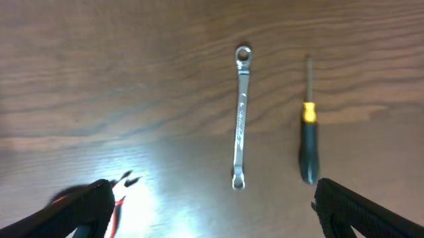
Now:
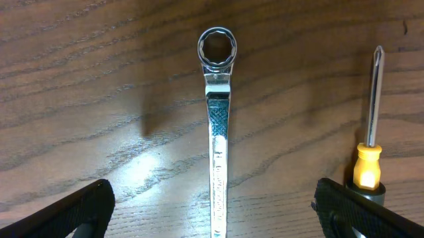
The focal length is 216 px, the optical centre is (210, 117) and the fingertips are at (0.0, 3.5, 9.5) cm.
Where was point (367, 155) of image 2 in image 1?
[308, 105]
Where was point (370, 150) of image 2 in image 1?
[308, 103]
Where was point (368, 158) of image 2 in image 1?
[308, 107]
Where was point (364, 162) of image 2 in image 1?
[306, 109]
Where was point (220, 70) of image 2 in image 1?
[244, 64]
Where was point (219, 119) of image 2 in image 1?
[244, 87]
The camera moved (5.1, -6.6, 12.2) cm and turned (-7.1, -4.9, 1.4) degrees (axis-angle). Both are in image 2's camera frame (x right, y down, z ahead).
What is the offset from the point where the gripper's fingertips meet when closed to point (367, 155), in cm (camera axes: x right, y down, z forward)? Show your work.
Match in image 1: (308, 105)
Lens distortion: small
Corrected for the turn = (308, 105) rotated by (7.1, 4.9, -1.4) degrees = (332, 74)
Disparity in y = 74 − 155 = -81 px
Pixels from centre = 74 − 117 = -43 px
Depth = (focal length × move down − pixels from centre × move ahead) ÷ disparity = (216 × (-6.6) − (-43) × 12.2) ÷ (-81) = (-1425.6 − (-524.6)) ÷ (-81) = -901 ÷ (-81) = 11.1 cm
Right of the camera ≈ 8.2 cm
Down from the camera ≈ 2.0 cm
Offset = (right, down, depth) − fingertips = (8.2, 2.0, 11.1) − (0.0, 3.5, 9.5) = (8.2, -1.5, 1.6) cm
Between the fingers? no
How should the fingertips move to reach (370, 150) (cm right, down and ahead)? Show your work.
Match in image 1: (308, 103)
Lens distortion: small
Corrected for the turn = (308, 103) rotated by (7.1, 4.9, -1.4) degrees = (332, 72)
Disparity in y = 72 − 150 = -78 px
Pixels from centre = 72 − 117 = -45 px
Depth = (focal length × move down − pixels from centre × move ahead) ÷ disparity = (216 × (-6.6) − (-45) × 12.2) ÷ (-78) = (-1425.6 − (-549)) ÷ (-78) = -876.6 ÷ (-78) = 11.2 cm
Right of the camera = (x − centre x) × depth ÷ focal length = (370 − 210) × 11.2 ÷ 216 = 8.3 cm
Down from the camera = (y − centre y) × depth ÷ focal length = (150 − 117) × 11.2 ÷ 216 = 1.7 cm
Offset = (right, down, depth) − fingertips = (8.3, 1.7, 11.2) − (0.0, 3.5, 9.5) = (8.3, -1.8, 1.7) cm
Between the fingers? no
